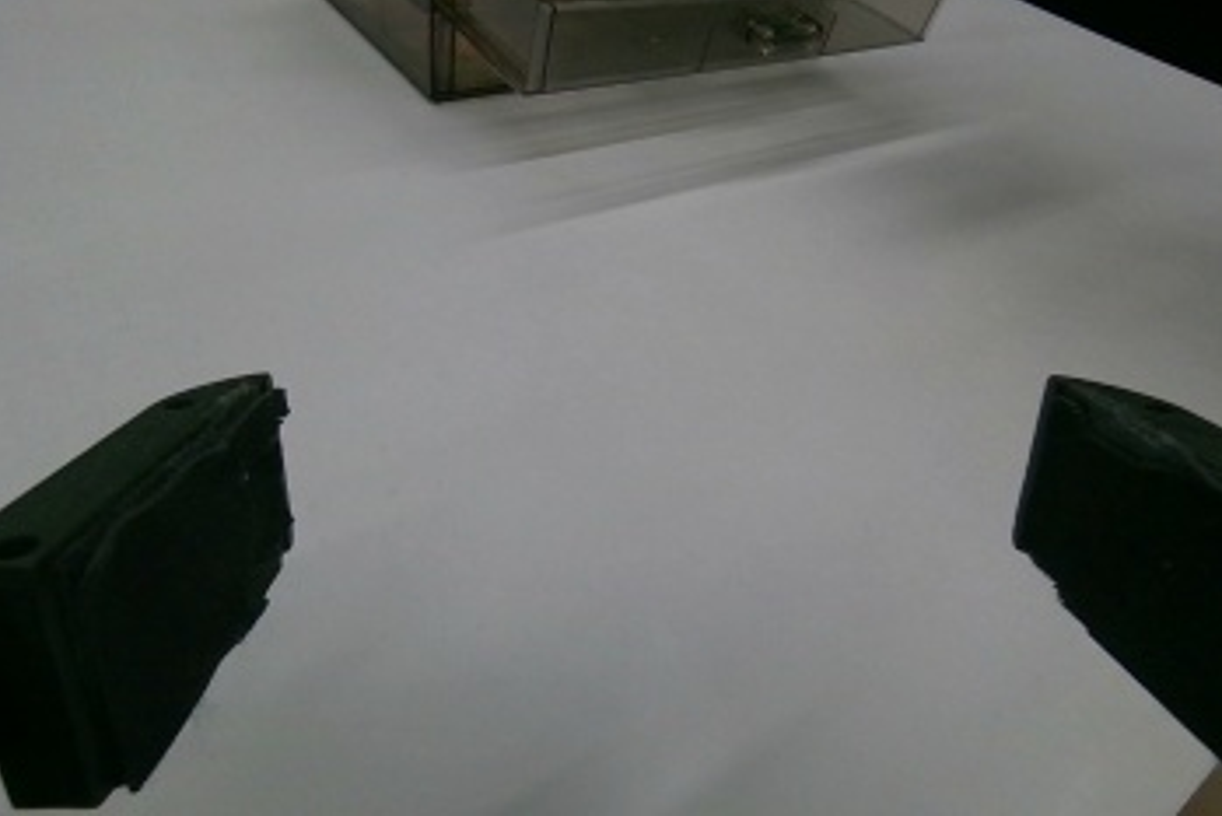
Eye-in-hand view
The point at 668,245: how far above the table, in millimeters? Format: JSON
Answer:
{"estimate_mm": 0}
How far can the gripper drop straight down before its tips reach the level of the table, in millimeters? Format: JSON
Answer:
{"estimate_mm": 69}
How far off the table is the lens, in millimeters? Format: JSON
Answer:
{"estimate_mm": 147}
